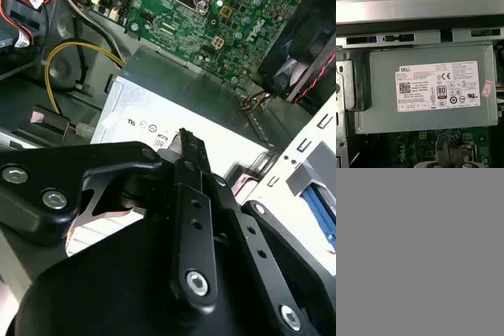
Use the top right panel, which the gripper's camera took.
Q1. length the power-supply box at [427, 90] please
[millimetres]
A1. 115 mm

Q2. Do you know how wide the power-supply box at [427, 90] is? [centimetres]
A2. 7.8 cm

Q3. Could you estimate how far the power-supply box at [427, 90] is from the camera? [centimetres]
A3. 22.3 cm

